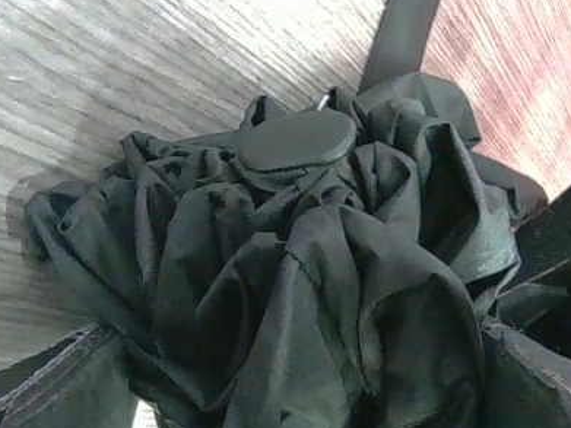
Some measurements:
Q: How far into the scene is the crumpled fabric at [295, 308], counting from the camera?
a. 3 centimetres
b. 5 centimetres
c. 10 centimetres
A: c
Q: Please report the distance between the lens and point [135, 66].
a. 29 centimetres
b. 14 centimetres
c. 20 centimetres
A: b
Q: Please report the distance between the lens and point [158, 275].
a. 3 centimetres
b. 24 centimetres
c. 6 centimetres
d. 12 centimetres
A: d
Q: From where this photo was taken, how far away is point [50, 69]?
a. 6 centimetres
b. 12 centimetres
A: b
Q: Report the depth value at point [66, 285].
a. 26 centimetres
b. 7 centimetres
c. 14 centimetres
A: c
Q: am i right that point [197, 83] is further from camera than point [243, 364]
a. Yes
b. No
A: a
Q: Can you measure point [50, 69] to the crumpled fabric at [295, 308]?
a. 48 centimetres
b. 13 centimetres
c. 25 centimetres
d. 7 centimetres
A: d
